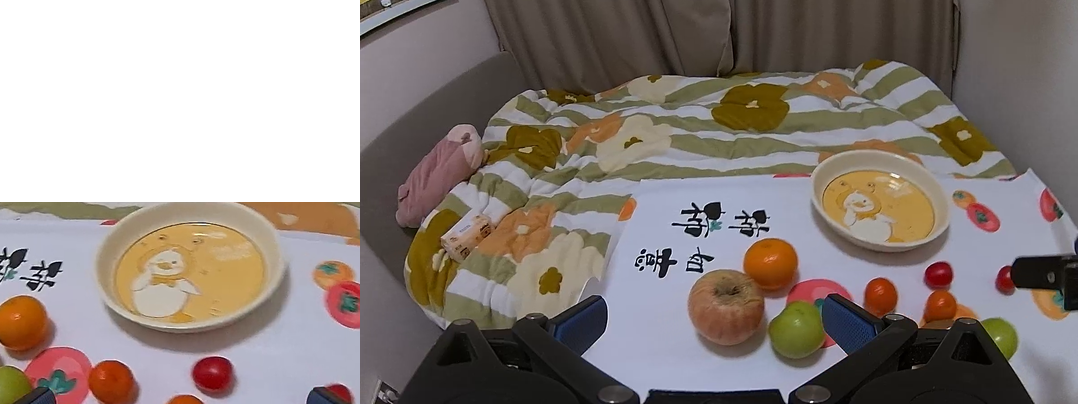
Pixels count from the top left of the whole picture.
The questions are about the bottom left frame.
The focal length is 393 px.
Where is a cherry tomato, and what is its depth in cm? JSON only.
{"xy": [212, 373], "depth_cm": 31.5}
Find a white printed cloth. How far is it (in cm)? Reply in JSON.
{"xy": [277, 353], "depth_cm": 34.5}
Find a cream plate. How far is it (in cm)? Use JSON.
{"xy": [269, 237], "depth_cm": 41.0}
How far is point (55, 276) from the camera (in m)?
0.447
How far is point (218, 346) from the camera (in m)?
0.358
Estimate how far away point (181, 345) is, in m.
0.363
